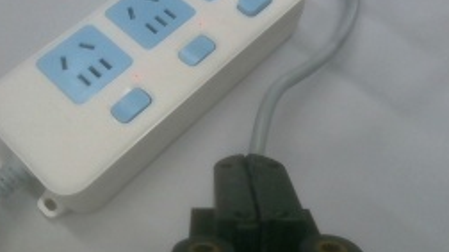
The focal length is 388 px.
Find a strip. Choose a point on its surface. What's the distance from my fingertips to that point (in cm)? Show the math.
Where the fingertips would meet: pixel (241, 190), depth ≈ 11.2 cm
Strip: pixel (146, 72), depth ≈ 18.0 cm
Forward = object depth - fingertip depth = 18.0 - 11.2 = 6.8 cm
Right of the fingertips ≈ -3.8 cm
Down from the fingertips ≈ -5.0 cm
Straight-line distance = √(forward² + right² + down²) = √(6.8² + (-3.8)² + (-5.0)²) = 9.3 cm
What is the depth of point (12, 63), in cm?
21.4
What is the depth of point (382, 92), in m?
0.21
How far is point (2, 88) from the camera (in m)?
0.17
